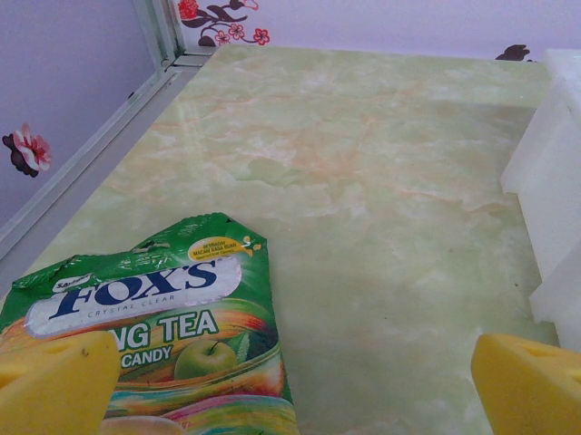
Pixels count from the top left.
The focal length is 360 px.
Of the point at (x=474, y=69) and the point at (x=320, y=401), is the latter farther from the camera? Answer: No
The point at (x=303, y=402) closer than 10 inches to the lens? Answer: Yes
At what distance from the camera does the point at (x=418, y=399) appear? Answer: 6.0 inches
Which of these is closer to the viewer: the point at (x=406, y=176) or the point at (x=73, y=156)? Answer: The point at (x=406, y=176)
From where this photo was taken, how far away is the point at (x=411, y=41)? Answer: 15.7 inches
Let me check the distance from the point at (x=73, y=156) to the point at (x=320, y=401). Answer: 12.8 inches
